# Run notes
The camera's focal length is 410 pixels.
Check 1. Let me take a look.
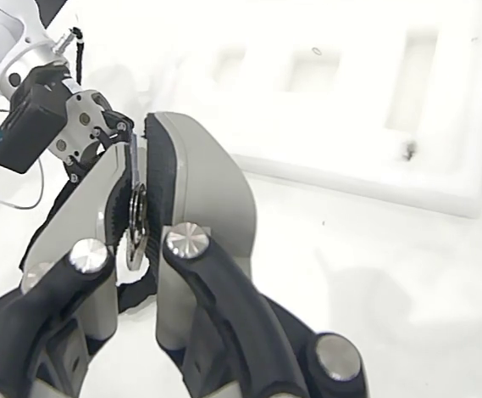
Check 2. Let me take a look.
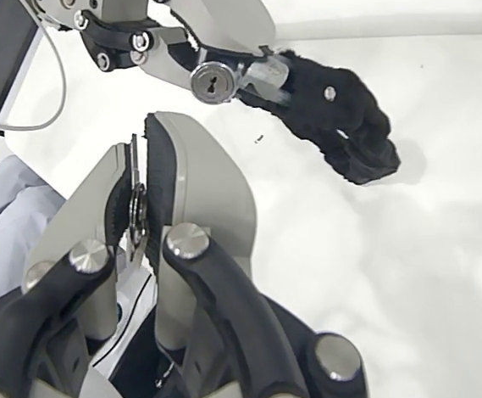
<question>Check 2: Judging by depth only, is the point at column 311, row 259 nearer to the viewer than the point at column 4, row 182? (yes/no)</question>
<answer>Yes</answer>
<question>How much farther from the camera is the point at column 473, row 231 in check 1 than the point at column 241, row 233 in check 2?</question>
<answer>233 mm</answer>
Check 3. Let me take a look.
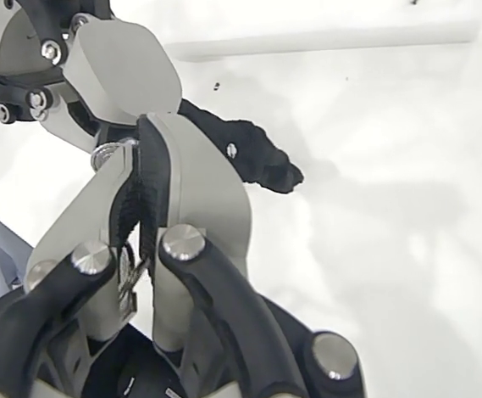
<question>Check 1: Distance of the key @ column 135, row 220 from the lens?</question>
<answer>112 mm</answer>
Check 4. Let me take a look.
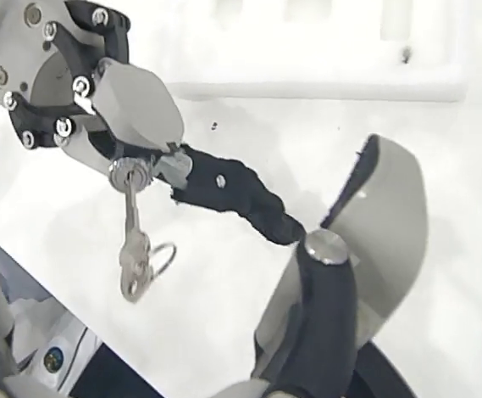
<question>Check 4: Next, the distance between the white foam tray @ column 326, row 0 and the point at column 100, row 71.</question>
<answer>328 mm</answer>
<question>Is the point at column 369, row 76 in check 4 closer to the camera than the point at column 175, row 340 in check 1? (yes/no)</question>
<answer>No</answer>
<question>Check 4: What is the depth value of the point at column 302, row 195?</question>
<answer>440 mm</answer>
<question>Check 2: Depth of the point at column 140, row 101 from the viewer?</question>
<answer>549 mm</answer>
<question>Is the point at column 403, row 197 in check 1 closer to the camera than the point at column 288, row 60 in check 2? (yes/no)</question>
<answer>No</answer>
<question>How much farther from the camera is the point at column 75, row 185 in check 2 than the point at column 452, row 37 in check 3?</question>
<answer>217 mm</answer>
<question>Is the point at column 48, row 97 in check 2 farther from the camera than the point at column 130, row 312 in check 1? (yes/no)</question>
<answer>Yes</answer>
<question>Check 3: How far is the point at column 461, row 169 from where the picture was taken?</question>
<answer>383 mm</answer>
